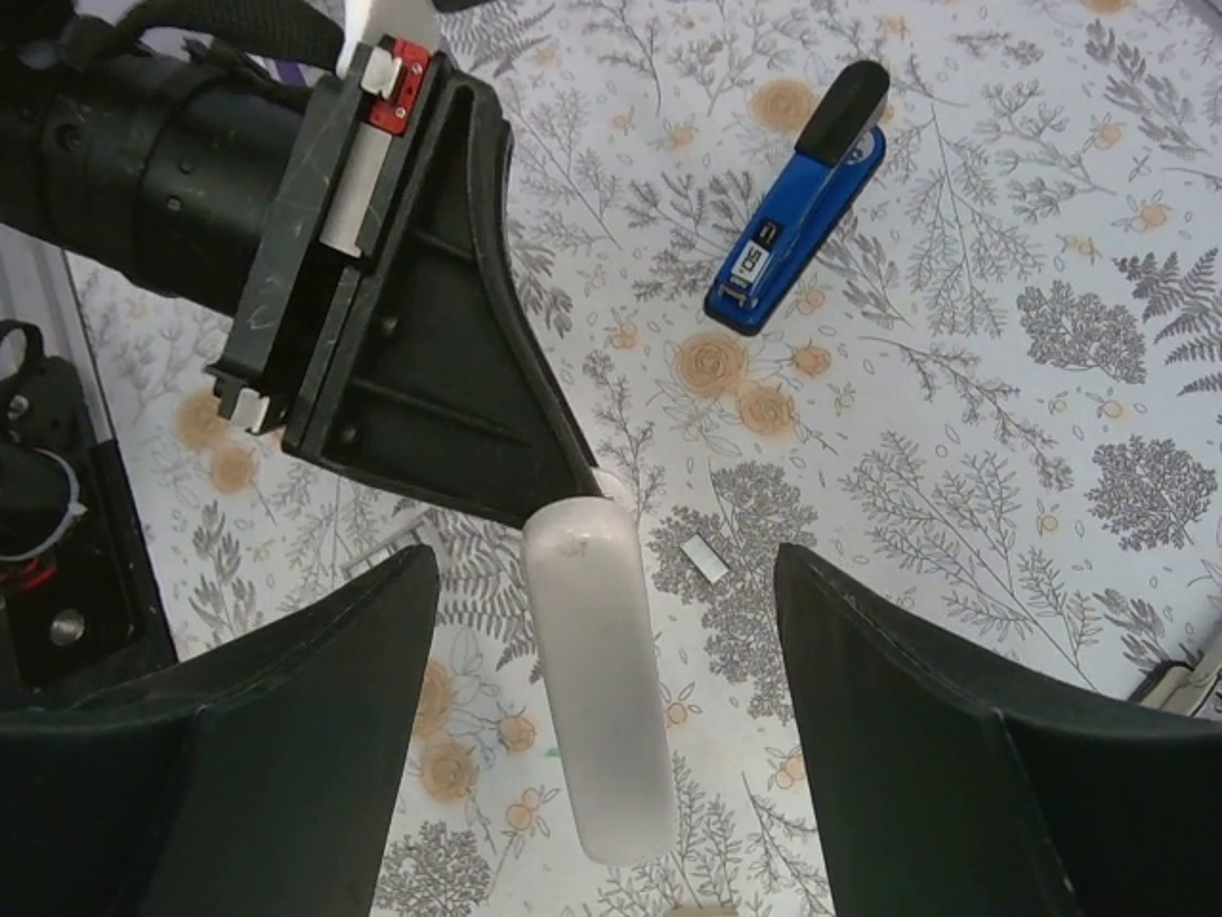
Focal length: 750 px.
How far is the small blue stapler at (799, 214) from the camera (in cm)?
38.6
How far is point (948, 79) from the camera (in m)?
0.458
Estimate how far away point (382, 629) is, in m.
0.114
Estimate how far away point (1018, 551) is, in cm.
37.1
